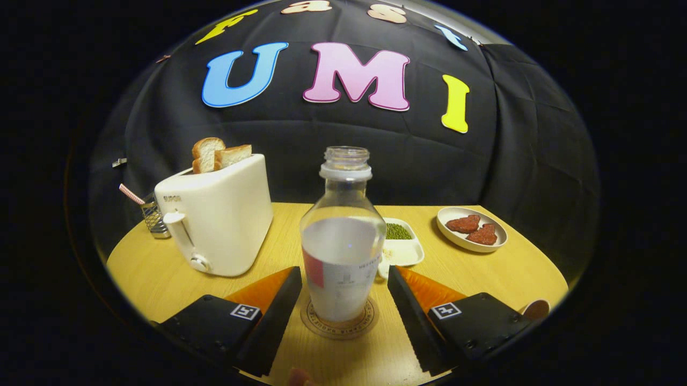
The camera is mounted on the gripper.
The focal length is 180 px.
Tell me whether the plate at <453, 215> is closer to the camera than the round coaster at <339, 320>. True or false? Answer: false
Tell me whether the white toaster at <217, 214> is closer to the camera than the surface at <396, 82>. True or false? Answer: true
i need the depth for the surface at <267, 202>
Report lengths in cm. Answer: 32.6 centimetres
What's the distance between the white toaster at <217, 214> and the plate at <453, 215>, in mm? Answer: 494 millimetres
